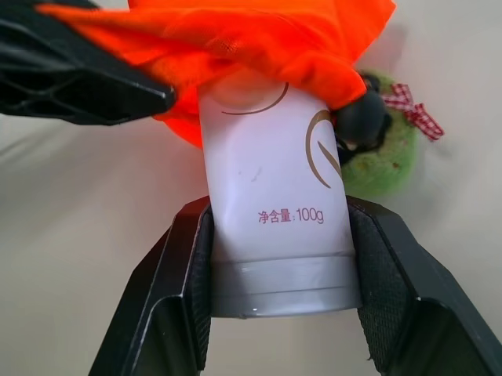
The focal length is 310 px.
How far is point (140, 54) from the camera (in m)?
0.079
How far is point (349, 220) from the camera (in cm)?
8.4
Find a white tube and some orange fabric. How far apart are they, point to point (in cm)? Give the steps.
White tube: pixel (285, 262), depth ≈ 7.3 cm
Orange fabric: pixel (306, 43), depth ≈ 9.0 cm
Difference in the image plane ≈ 6.0 cm
Depth difference = 9.0 - 7.3 = 1.7 cm
Total distance = √(difference in the image plane² + depth difference²) = √(6.0² + 1.7²) = 6.2 cm
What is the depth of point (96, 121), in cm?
8.6
